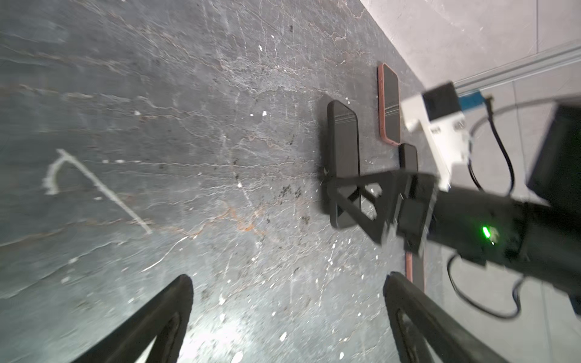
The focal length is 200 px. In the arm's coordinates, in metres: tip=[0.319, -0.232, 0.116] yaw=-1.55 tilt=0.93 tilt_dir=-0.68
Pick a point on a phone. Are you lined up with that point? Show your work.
Phone: pixel (342, 151)
Where the gripper would land if lowered straight down: (210, 256)
Error right in the picture ≈ 0.152 m
Error up in the picture ≈ 0.110 m
Picture right, in the arm's axes = (cos(yaw), sin(yaw)) = (cos(-1.55), sin(-1.55)) = (0.021, -1.000)
Picture up, in the arm's axes = (-sin(yaw), cos(yaw)) = (1.000, 0.021)
Move = error right × picture right + error up × picture up = 0.152 × (0.021, -1.000) + 0.110 × (1.000, 0.021) = (0.113, -0.150) m
Target = tip + move = (0.319, -0.232) + (0.113, -0.150) = (0.432, -0.382) m
Length of the move = √(0.113² + (-0.150)²) = 0.188 m
Lined up (within 0.02 m)? 0.188 ≥ 0.02, so no
